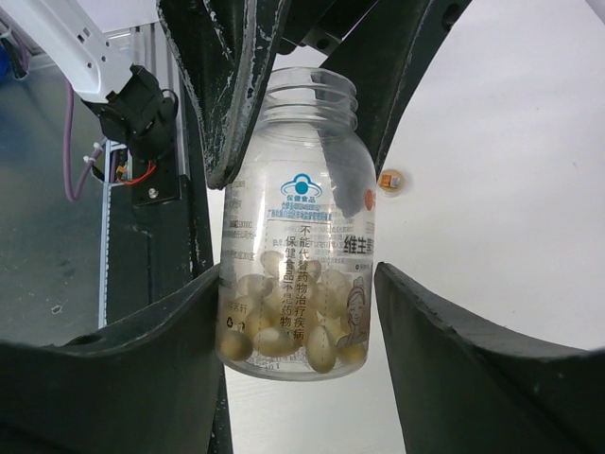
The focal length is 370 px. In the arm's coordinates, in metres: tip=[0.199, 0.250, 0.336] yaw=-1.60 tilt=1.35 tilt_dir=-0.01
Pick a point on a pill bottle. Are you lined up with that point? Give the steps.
Pill bottle: at (297, 251)
Going straight down, the gripper lands at: (303, 271)
Gap right in the picture ≈ 0.001 m
Gap up in the picture ≈ -0.011 m (measured parallel to the ground, though from here the point appears above the landing spot)
Picture right, in the arm's axes = (cos(yaw), sin(yaw)) = (cos(-1.60), sin(-1.60)) = (-0.029, -1.000)
Picture up, in the arm's axes = (-sin(yaw), cos(yaw)) = (1.000, -0.029)
Move = gap right × picture right + gap up × picture up = 0.001 × (-0.029, -1.000) + (-0.011) × (1.000, -0.029) = (-0.011, -0.001) m
New position = tip + move = (0.199, 0.250) + (-0.011, -0.001) = (0.188, 0.249) m
Distance to move = √((-0.011)² + (-0.001)²) = 0.011 m
Lined up (within 0.02 m)? 0.011 < 0.02, so yes
